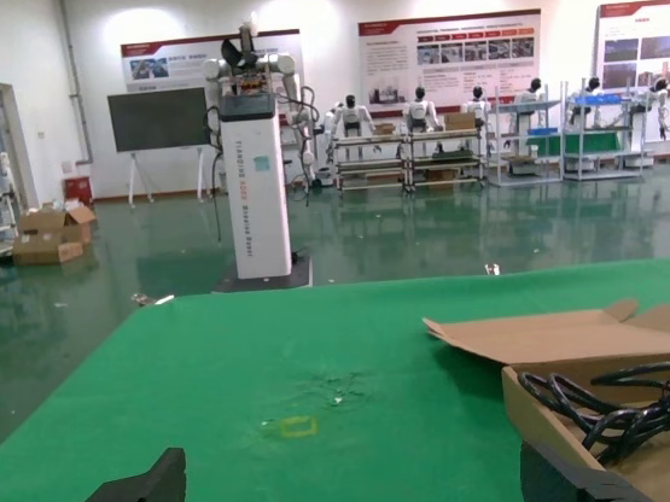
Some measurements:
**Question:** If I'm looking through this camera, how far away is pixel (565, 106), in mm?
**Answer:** 5825 mm or so.

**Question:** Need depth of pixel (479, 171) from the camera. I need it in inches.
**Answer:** Approximately 232.2 in.

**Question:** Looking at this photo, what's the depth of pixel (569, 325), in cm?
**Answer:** Pixel (569, 325) sits about 68.5 cm away.

